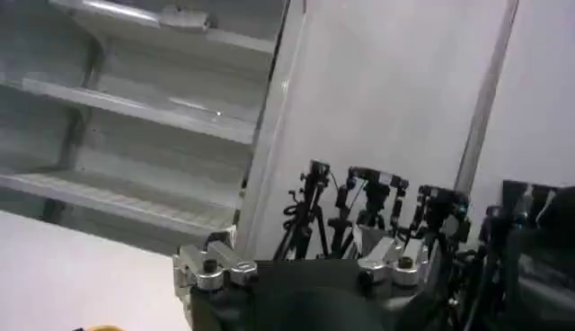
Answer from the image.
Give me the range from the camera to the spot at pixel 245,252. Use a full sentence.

In camera coordinates, the spot at pixel 245,252 has a depth of 1.57 metres.

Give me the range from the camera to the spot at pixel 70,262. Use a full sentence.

In camera coordinates, the spot at pixel 70,262 has a depth of 0.49 metres.

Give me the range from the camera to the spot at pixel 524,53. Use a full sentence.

In camera coordinates, the spot at pixel 524,53 has a depth of 1.58 metres.

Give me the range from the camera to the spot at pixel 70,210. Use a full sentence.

In camera coordinates, the spot at pixel 70,210 has a depth of 1.43 metres.

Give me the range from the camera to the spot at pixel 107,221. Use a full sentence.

In camera coordinates, the spot at pixel 107,221 has a depth of 1.43 metres.

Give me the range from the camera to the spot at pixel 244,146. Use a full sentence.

In camera coordinates, the spot at pixel 244,146 has a depth of 1.44 metres.

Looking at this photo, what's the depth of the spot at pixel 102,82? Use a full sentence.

In this image, the depth of the spot at pixel 102,82 is roughly 1.46 metres.

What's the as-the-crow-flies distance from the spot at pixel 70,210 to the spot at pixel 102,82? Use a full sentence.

In the real scene, the spot at pixel 70,210 and the spot at pixel 102,82 are separated by 0.65 metres, point to point.

